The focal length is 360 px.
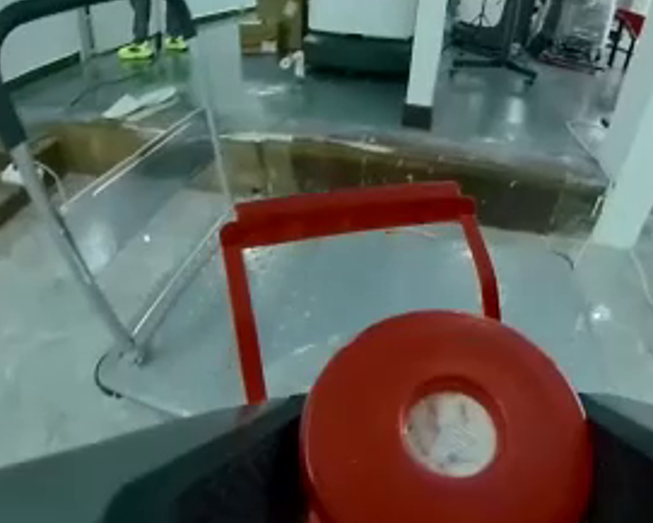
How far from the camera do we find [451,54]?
8.465ft

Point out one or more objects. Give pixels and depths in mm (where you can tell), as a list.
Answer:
- raised red handle (355,213)
- red cap (444,432): 71 mm

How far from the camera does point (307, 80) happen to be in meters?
1.854

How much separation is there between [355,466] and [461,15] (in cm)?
400.0

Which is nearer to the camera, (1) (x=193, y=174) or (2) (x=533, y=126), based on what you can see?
(1) (x=193, y=174)

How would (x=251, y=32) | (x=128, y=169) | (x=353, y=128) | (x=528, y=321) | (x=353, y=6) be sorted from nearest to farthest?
(x=128, y=169), (x=528, y=321), (x=353, y=128), (x=353, y=6), (x=251, y=32)

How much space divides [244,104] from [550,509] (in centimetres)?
177.2

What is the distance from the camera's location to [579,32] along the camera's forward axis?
2.460 metres

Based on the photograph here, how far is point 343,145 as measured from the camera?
4.266ft

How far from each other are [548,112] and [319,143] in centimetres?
127.1

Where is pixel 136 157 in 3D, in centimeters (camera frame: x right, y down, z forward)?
(-38.3, -19.3, 70.9)

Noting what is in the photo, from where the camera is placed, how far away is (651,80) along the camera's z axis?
802mm

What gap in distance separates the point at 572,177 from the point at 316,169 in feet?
3.222

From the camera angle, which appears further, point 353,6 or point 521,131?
point 353,6

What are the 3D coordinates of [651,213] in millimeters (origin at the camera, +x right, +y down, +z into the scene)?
(1486, -201, 1233)

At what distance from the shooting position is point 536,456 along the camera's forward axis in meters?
0.063

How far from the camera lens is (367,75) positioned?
1884mm

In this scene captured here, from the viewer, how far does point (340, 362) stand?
8.5 centimetres
